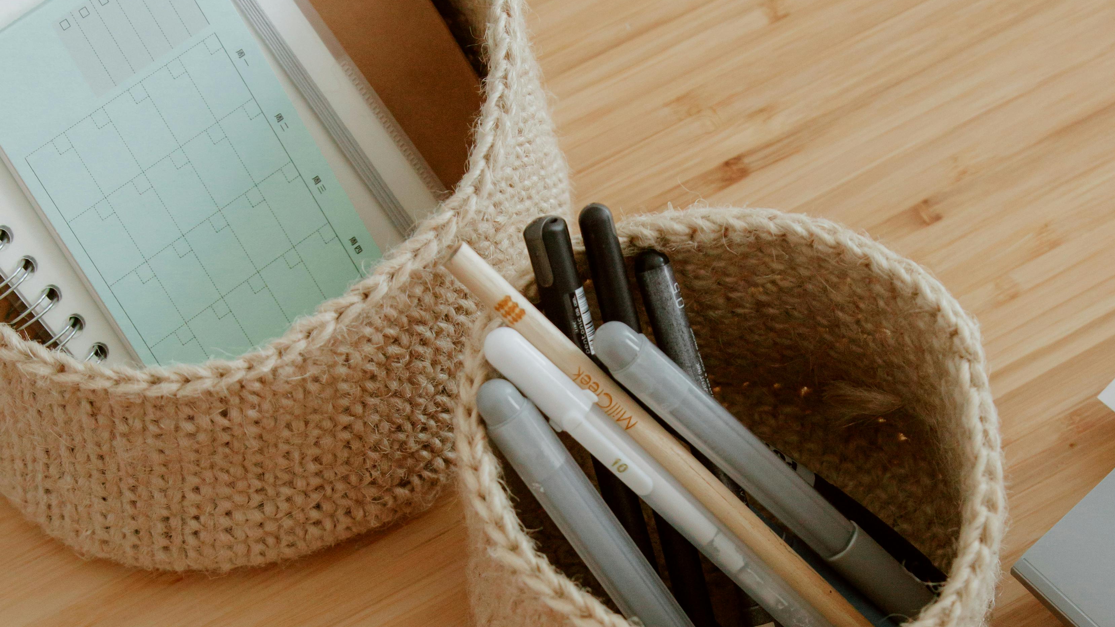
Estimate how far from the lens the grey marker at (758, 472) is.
21.8 in
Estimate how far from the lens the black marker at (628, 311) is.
21.6 in
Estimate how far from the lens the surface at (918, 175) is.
25.5 in
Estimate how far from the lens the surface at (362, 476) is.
22.7 in
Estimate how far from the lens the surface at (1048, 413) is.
24.1 in
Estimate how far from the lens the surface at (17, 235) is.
22.4 in
